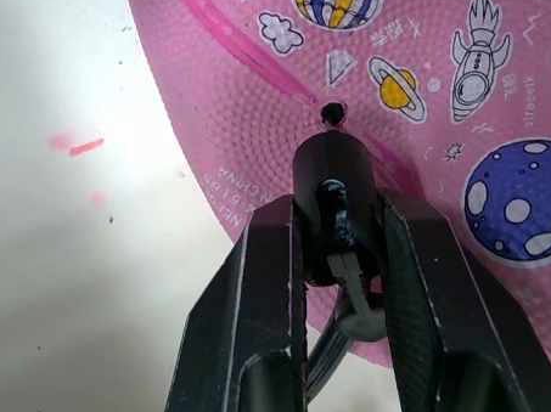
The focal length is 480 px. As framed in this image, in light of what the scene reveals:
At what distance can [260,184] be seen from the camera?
0.398 ft

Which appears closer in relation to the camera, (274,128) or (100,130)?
(274,128)

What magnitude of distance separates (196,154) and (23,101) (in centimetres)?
13.2

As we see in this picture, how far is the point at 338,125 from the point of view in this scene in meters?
0.112

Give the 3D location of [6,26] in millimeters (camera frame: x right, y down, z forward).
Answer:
(-126, -84, 219)

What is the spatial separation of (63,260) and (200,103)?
0.378ft

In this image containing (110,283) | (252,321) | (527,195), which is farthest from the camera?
(110,283)

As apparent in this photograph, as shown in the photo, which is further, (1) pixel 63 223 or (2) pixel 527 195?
(1) pixel 63 223

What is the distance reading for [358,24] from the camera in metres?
0.113

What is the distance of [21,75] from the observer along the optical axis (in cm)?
21.4

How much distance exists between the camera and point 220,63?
0.117 metres

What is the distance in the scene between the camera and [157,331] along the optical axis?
0.193 m

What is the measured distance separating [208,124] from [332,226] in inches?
1.86

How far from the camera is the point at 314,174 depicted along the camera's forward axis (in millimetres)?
95

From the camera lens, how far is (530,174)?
0.088 meters

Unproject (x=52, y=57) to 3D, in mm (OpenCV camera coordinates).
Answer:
(-102, -68, 214)

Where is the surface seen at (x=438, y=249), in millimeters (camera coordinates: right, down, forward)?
(25, 7, 73)

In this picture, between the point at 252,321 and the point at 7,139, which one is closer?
the point at 252,321

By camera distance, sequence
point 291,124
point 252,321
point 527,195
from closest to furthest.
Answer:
point 252,321 → point 527,195 → point 291,124

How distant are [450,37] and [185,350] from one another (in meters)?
0.087

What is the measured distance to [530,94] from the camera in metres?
0.090

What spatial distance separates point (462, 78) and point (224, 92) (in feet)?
0.185

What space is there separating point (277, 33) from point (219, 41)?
0.58 inches
